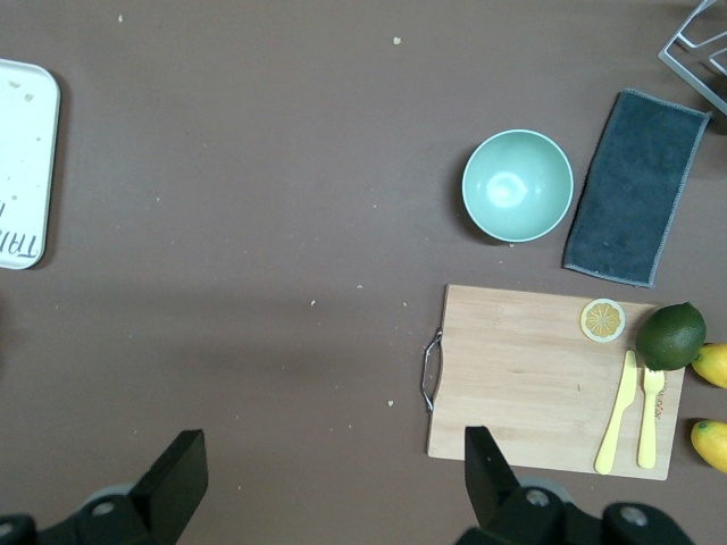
Query: Depth of the surface at 406,385 from the viewer?
(A) 59.5 cm
(B) 106.9 cm
Result: A
Query: Depth of the surface at 234,86 from the viewer?
(A) 481.6 cm
(B) 236.0 cm
(C) 115.7 cm
(D) 56.7 cm
Result: D
Query: Depth of the surface at 423,154 from the viewer?
(A) 38.8 cm
(B) 26.4 cm
(C) 57.2 cm
(D) 17.9 cm
Result: C
Query: Depth of the surface at 673,341 from the viewer?
(A) 101.6 cm
(B) 199.4 cm
(C) 51.8 cm
Result: C
Query: Depth of the surface at 701,365 from the viewer?
(A) 124.3 cm
(B) 56.7 cm
Result: B
Query: Depth of the surface at 601,338 from the viewer?
(A) 57.7 cm
(B) 17.7 cm
(C) 104.2 cm
(D) 31.9 cm
Result: A
Query: From this vantage point, how far off is the surface at 345,366?
(A) 59.4 cm
(B) 85.0 cm
Result: A
